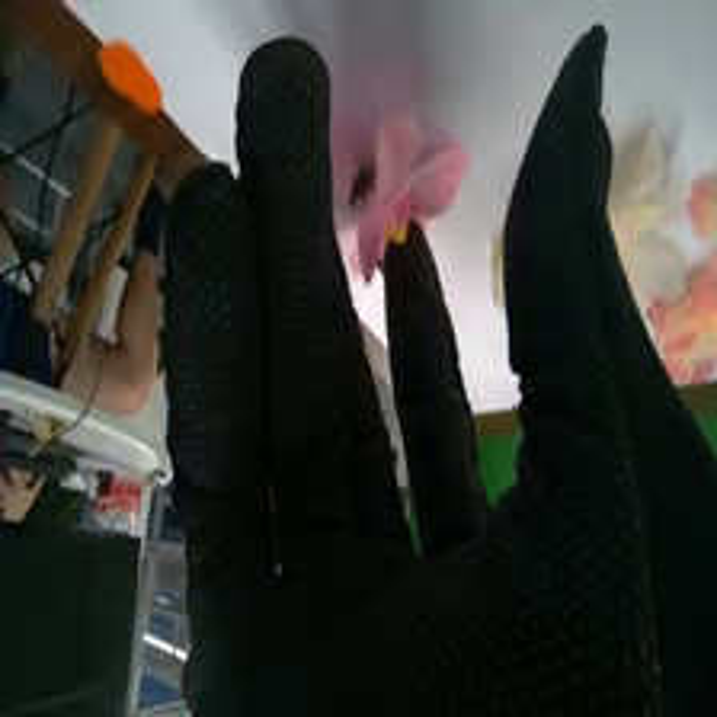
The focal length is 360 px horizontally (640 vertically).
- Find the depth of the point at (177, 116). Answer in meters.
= 0.144
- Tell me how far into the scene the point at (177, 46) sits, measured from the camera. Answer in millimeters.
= 125
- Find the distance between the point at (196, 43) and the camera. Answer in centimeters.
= 12.4
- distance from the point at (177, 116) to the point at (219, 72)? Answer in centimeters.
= 2.7
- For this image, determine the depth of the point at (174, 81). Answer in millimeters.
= 134
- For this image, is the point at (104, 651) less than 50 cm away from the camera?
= no
